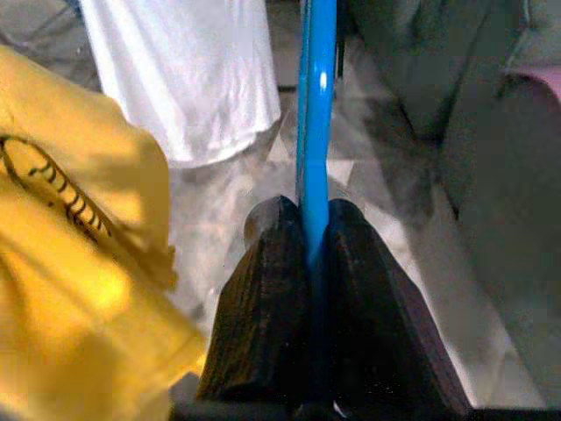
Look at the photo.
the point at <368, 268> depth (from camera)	2.6 in
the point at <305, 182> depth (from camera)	3.2 in
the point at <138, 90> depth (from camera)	23.6 in
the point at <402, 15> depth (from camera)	33.1 in
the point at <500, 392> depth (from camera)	25.4 in
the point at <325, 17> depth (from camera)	3.1 in
